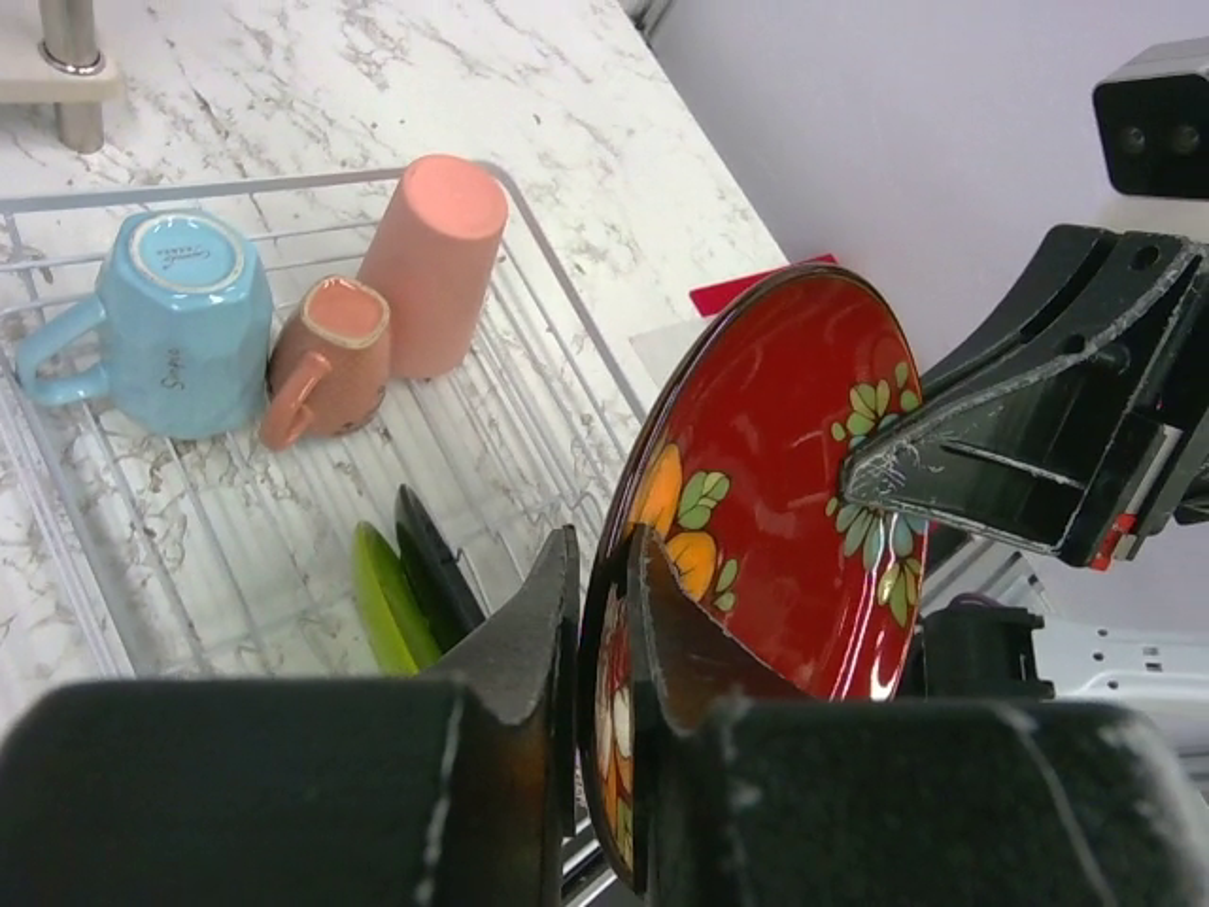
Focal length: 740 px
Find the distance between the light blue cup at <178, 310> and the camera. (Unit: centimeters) It's 33.4 cm away.
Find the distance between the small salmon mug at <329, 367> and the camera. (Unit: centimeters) It's 39.1 cm away.
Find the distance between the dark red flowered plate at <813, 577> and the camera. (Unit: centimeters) It's 21.7 cm away.
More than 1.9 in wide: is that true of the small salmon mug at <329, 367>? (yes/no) Yes
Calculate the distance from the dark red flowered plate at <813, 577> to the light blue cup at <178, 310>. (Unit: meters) roughly 0.300 m
